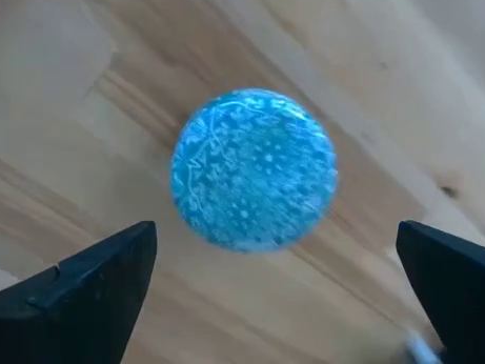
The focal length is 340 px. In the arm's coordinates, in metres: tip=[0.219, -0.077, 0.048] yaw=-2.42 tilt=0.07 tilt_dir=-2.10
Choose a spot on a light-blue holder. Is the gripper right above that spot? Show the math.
Light-blue holder: at (255, 167)
Going straight down, the gripper lands at: (276, 206)
Offset right in the image ≈ -0.008 m
Offset up in the image ≈ 0.015 m
Image right, in the arm's axes = (cos(yaw), sin(yaw)) = (cos(-2.42), sin(-2.42)) = (-0.751, -0.661)
Image up, in the arm's axes = (-sin(yaw), cos(yaw)) = (0.661, -0.751)
Move = offset right × image right + offset up × image up = -0.008 × (-0.751, -0.661) + 0.015 × (0.661, -0.751) = (0.016, -0.006) m
New position = tip + move = (0.219, -0.077) + (0.016, -0.006) = (0.235, -0.083) m
Length of the move = √(0.016² + (-0.006)²) = 0.017 m
Lined up (within 0.02 m)? 0.017 < 0.02, so yes
